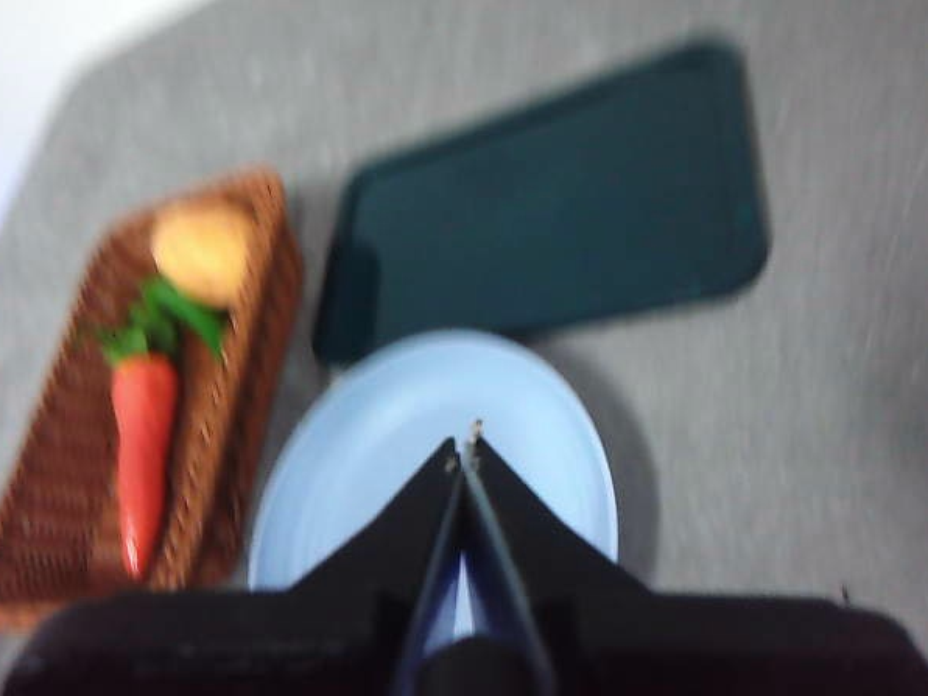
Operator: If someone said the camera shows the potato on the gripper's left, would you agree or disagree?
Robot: agree
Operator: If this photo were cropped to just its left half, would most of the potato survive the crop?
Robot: yes
